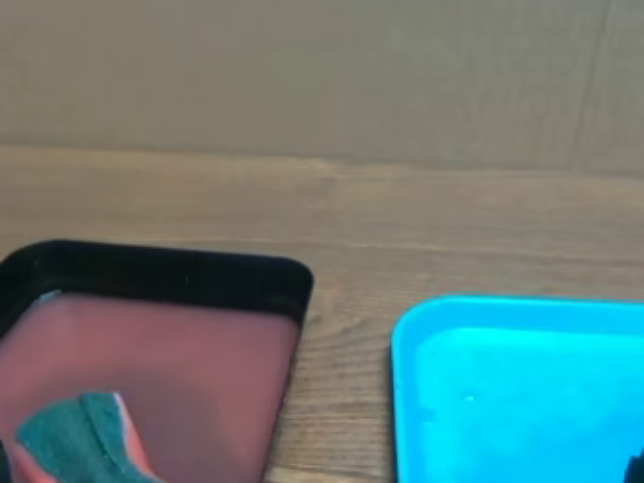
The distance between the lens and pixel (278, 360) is 0.358 m.
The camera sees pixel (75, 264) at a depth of 0.398 m.
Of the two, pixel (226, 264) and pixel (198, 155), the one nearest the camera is pixel (226, 264).
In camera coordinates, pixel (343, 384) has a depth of 0.349 m.
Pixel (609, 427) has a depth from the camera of 0.321 m.
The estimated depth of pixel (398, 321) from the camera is 0.368 m.
